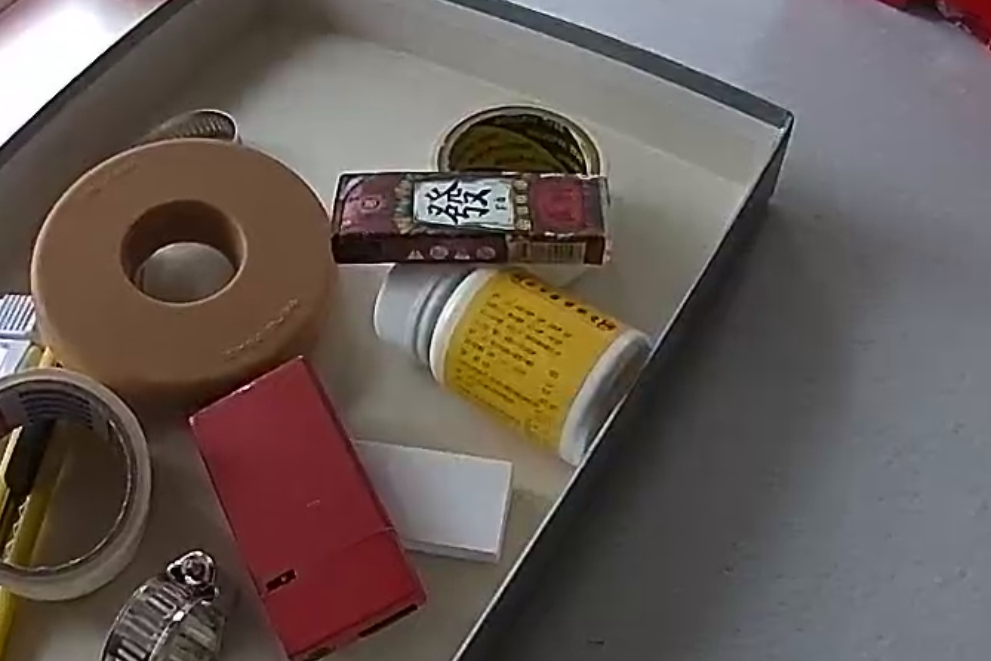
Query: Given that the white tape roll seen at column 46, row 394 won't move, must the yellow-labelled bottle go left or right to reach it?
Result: Left.
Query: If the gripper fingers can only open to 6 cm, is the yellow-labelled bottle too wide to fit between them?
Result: No.
